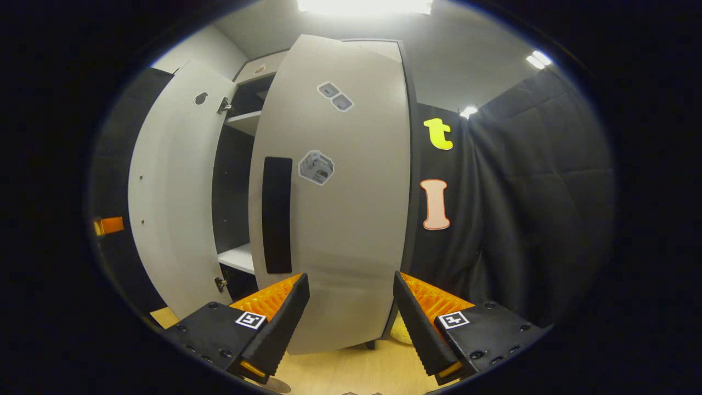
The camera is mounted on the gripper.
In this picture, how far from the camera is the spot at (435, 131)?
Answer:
99.6 centimetres
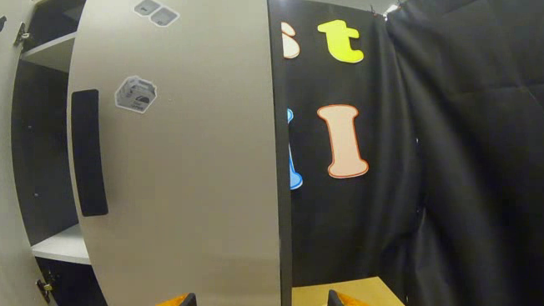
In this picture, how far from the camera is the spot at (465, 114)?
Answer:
68.1 centimetres
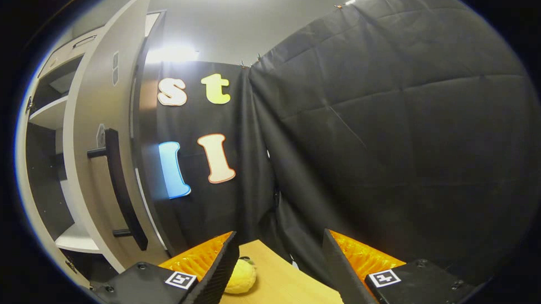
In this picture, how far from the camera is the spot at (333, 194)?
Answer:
70.8 centimetres
